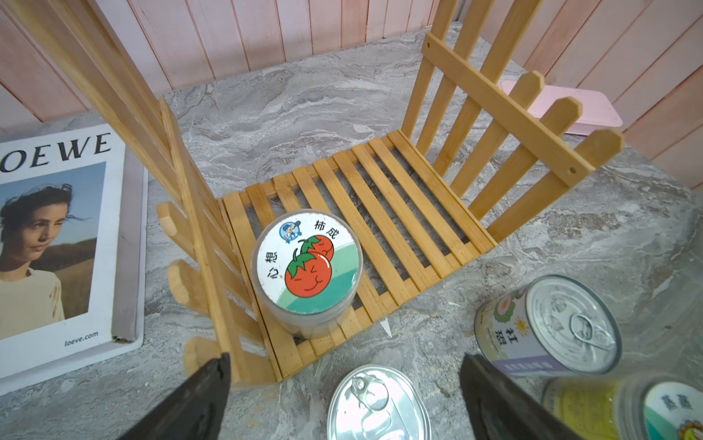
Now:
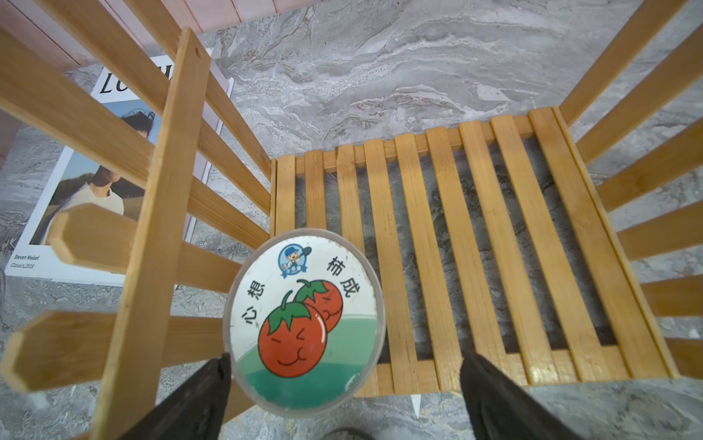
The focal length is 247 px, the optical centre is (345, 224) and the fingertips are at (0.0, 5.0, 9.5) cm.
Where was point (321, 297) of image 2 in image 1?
[318, 244]
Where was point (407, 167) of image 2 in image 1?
[328, 180]
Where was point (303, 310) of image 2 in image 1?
[309, 256]
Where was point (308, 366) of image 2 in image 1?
[324, 283]
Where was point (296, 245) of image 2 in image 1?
[289, 222]
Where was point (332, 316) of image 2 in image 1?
[328, 251]
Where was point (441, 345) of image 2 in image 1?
[390, 280]
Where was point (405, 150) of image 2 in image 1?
[323, 170]
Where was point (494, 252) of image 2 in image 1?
[398, 217]
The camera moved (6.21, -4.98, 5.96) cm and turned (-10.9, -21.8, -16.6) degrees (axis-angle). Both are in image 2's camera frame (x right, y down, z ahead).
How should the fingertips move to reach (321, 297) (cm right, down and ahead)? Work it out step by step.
Match in image 1: (318, 244)
Lens distortion: small
With the camera's turn undone = (318, 244) rotated by (10.9, 21.8, 16.6) degrees = (415, 202)
Parallax in y = 202 - 297 = -95 px
Pixels from centre = 202 - 224 = -22 px
Depth = (focal length * move down - pixels from centre * move ahead) / parallax = (247 * (-4.98) - (-22) * 5.96) / (-95) = (-1230.06 - (-131.12)) / (-95) = -1098.94 / (-95) = 11.6 cm
Right of the camera ~ -1.1 cm
Down from the camera ~ 3.2 cm
Offset = (right, down, depth) - fingertips = (-1.1, 3.2, 11.6) - (0.0, 5.0, 9.5) = (-1.1, -1.8, 2.1) cm
Would the fingertips close on that exact spot? no
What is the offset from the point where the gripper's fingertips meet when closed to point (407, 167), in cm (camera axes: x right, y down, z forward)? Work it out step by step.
Match in image 1: (328, 180)
Lens distortion: small
With the camera's turn undone = (328, 180) rotated by (10.9, 21.8, 16.6) degrees = (448, 136)
Parallax in x = 448 - 407 = 41 px
Pixels from centre = 448 - 345 = 103 px
Depth = (focal length * move right - pixels from centre * move ahead) / parallax = (247 * 6.21 - 103 * 5.96) / 41 = (1533.87 - 613.88) / 41 = 919.99 / 41 = 22.4 cm
Right of the camera ~ 5.6 cm
Down from the camera ~ -4.9 cm
Offset = (right, down, depth) - fingertips = (5.6, -4.9, 22.4) - (0.0, 5.0, 9.5) = (5.6, -9.9, 12.9) cm
Would the fingertips close on that exact spot? no
